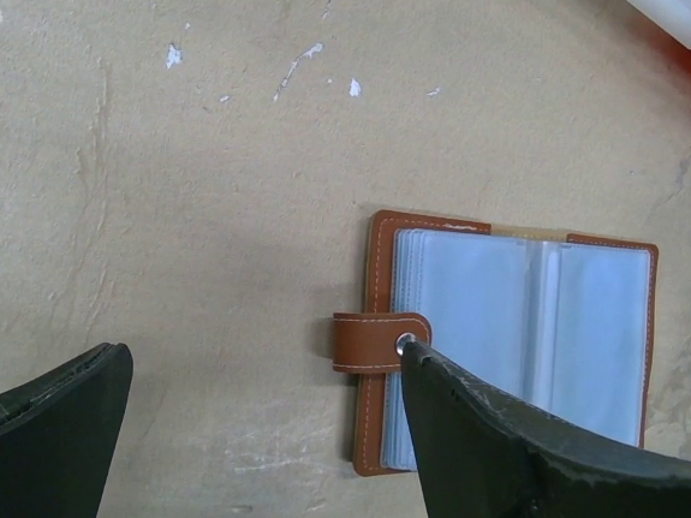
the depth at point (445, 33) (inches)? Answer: It's about 8.9 inches away.
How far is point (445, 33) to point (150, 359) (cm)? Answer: It's about 17.9 centimeters.
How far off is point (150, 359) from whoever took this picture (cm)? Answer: Estimated at 17.5 centimeters.
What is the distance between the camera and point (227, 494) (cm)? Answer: 18.6 centimeters.
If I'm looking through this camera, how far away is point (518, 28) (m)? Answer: About 0.242 meters.
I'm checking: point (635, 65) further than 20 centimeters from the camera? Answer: Yep.
